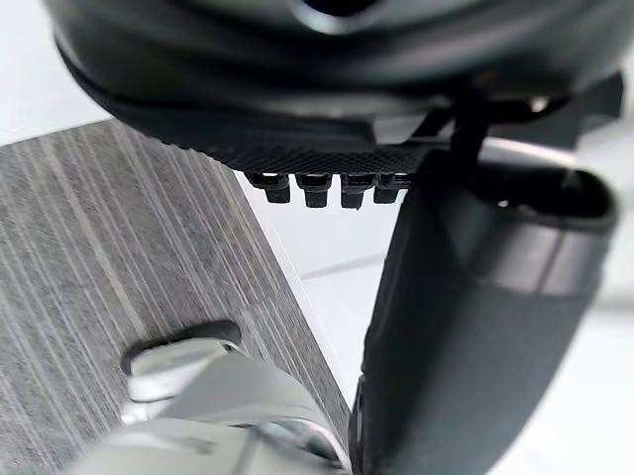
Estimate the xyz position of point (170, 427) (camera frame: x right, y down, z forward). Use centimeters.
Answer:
(-5.8, 6.3, 10.5)

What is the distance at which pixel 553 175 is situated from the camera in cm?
4.6

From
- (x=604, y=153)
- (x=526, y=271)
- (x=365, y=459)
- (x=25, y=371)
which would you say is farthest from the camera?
(x=25, y=371)

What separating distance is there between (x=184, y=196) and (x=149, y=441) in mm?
564

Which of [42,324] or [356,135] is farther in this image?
[42,324]

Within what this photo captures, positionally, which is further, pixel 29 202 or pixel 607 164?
pixel 29 202

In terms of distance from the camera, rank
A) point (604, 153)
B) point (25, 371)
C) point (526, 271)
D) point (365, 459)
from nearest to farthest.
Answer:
1. point (526, 271)
2. point (365, 459)
3. point (604, 153)
4. point (25, 371)

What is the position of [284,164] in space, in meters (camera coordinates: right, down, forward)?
(-0.012, -0.022, 0.071)

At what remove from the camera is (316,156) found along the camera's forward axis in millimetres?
64

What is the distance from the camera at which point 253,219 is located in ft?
2.049

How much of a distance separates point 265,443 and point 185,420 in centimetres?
4.1

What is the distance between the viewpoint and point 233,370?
199mm

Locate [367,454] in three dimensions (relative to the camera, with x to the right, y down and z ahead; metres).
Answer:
(0.008, 0.048, 0.070)

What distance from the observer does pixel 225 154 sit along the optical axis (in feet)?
0.210

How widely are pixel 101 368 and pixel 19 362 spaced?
11.8 cm

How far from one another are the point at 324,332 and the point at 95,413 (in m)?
0.410

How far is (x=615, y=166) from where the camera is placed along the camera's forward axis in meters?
0.132

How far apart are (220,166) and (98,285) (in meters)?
0.312

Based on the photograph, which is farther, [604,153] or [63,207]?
[63,207]

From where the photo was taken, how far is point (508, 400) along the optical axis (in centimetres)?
5.0

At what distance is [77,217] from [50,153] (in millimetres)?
123

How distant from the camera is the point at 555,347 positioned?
0.046 metres

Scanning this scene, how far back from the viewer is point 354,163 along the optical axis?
7.0cm
